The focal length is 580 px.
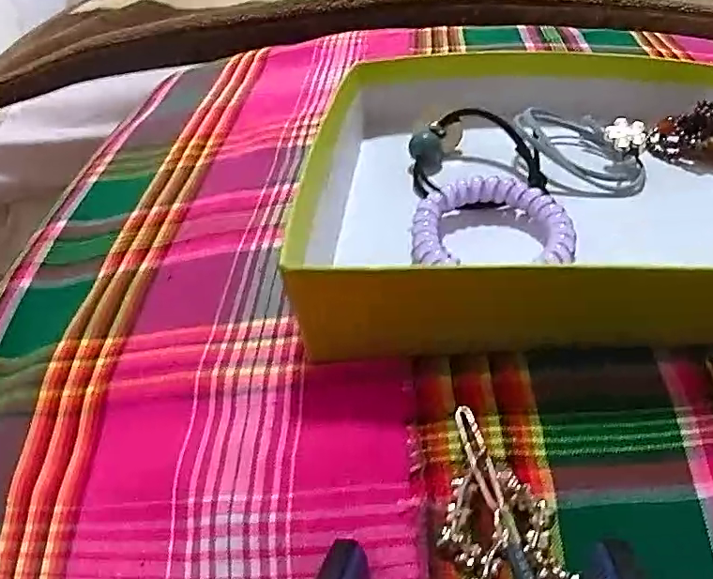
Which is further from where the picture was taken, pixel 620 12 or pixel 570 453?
pixel 620 12

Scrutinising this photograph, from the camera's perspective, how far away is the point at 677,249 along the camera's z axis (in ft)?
0.566

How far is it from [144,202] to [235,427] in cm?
14.3

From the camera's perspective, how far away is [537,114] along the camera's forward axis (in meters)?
0.231

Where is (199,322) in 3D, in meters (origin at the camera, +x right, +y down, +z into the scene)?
(-0.052, 0.009, 0.185)

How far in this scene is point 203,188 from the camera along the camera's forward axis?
25.2 cm

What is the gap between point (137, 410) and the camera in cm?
16.3

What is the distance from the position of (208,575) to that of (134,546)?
24 millimetres

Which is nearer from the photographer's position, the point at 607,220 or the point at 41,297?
the point at 607,220

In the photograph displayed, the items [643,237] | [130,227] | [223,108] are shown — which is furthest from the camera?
[223,108]

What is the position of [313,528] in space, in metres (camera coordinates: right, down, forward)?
(-0.011, 0.055, 0.126)

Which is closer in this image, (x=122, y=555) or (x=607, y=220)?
(x=122, y=555)

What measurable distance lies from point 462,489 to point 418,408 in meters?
0.026

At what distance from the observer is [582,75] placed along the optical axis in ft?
0.775

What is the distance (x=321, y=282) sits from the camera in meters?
0.140

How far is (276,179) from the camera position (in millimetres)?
246

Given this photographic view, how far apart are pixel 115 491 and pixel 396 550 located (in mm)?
80

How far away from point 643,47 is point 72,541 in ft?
1.261

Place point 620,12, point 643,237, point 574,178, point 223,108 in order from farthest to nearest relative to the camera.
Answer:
point 620,12 → point 223,108 → point 574,178 → point 643,237

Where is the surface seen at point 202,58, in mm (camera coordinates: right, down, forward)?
(-155, -225, 516)

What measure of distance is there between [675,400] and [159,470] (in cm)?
14.0

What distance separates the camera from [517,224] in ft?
0.623

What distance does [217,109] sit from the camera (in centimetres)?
31.7
